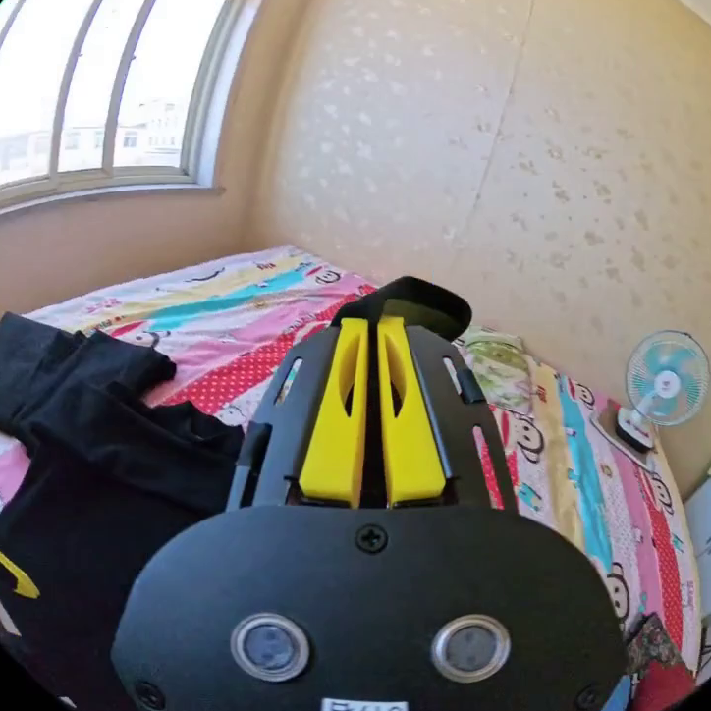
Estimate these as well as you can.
**Report the point-to-point distance between the point at (x=188, y=199) and the point at (x=581, y=422). (in feet)**
roughly 8.4ft

**the point at (x=295, y=211) vs the point at (x=586, y=349), which is further away**
The point at (x=295, y=211), I'd say.

**Quick one: depth of the point at (x=188, y=199), in feet?**
It's about 4.7ft away.

**Okay, how far behind the point at (x=581, y=422) does the point at (x=486, y=180) sit, in feet?**
Around 0.5ft deeper.

**Distance of the point at (x=553, y=307) from the lens, in feet?**
Close to 4.0ft.

**Please report the distance between the lens and the point at (x=246, y=286). (in feet)**
That's 4.0ft.

**How long would a straight line from the point at (x=553, y=307) to the point at (x=586, y=349) be, in feet?**
Just about 1.0ft.

